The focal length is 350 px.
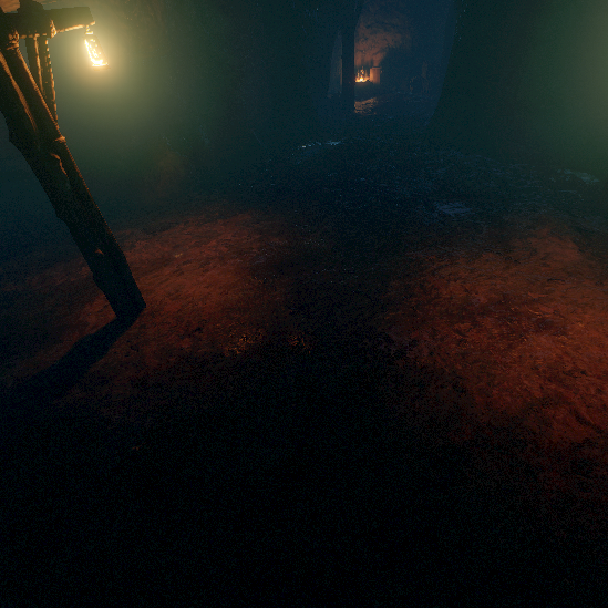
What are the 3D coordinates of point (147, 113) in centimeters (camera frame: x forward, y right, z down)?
(1089, -462, -562)

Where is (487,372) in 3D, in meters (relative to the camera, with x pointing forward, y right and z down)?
(4.93, 2.60, 0.98)

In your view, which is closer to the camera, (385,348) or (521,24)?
(385,348)

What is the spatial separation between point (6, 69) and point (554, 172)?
11975 mm

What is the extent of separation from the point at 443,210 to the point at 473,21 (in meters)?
5.86

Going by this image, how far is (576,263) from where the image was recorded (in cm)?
676

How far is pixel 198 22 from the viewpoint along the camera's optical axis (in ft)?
33.6

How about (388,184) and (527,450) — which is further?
(388,184)

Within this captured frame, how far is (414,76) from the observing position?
1893 centimetres

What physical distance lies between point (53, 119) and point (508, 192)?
9.82 meters

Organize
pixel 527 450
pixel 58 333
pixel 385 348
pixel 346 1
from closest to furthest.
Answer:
pixel 527 450 < pixel 385 348 < pixel 58 333 < pixel 346 1

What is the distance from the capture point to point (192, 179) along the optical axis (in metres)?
10.8

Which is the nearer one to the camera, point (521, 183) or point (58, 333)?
point (58, 333)

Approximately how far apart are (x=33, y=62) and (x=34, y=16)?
50cm

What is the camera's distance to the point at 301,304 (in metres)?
6.36

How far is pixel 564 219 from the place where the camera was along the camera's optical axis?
25.6ft

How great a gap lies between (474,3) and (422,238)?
7326mm

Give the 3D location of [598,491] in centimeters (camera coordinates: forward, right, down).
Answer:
(369, 319, 203)

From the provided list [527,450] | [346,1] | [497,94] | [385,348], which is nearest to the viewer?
[527,450]

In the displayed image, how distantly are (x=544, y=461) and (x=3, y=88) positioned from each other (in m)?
7.54

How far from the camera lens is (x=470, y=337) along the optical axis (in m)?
5.47

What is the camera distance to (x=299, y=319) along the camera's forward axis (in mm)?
6027

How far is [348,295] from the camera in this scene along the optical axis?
636 centimetres
